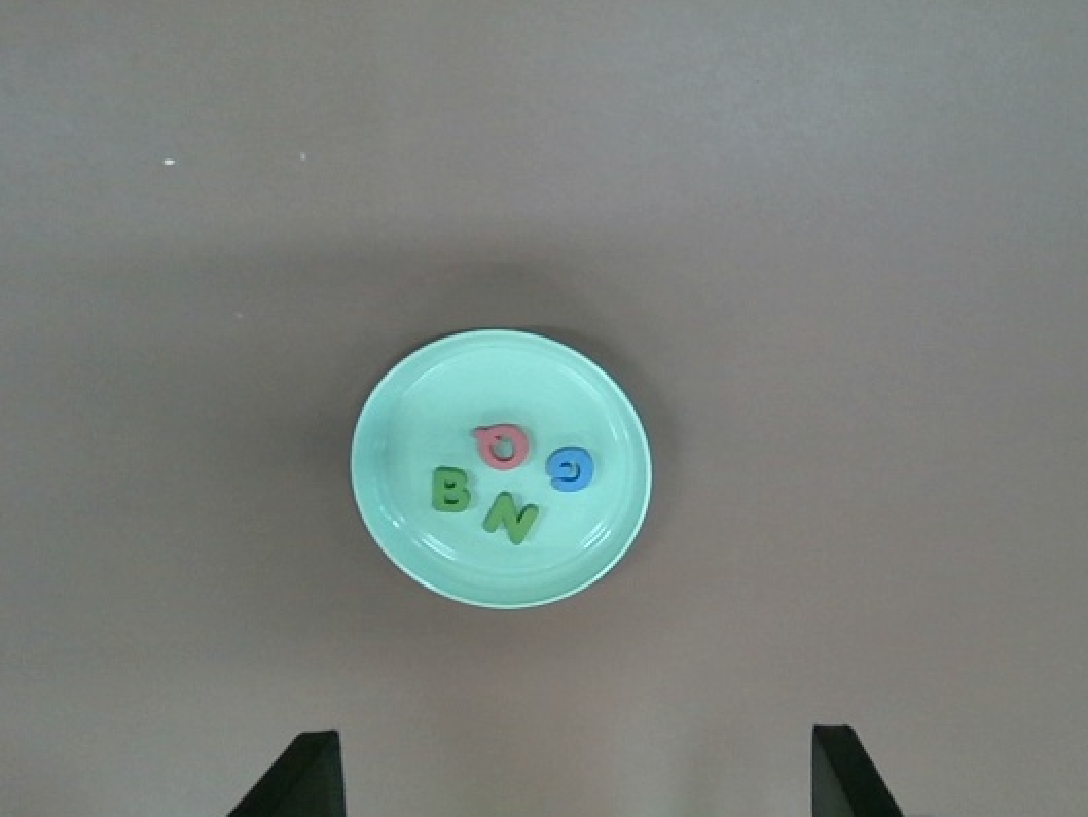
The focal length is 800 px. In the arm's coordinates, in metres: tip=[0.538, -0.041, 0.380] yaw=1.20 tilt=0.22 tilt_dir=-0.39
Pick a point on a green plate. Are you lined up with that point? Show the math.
Green plate: at (410, 542)
Where the gripper would land: (609, 351)
Offset right in the picture ≈ -0.141 m
Offset up in the picture ≈ -0.130 m
Picture right, in the arm's axes = (cos(yaw), sin(yaw)) = (cos(1.20), sin(1.20)) = (0.362, 0.932)
Picture up, in the arm's axes = (-sin(yaw), cos(yaw)) = (-0.932, 0.362)
Move = offset right × picture right + offset up × picture up = -0.141 × (0.362, 0.932) + (-0.130) × (-0.932, 0.362) = (0.070, -0.178) m
Target = tip + move = (0.538, -0.041) + (0.070, -0.178) = (0.608, -0.219) m
Distance to move = √(0.070² + (-0.178)²) = 0.191 m
Lined up (within 0.02 m)? 0.191 ≥ 0.02, so no
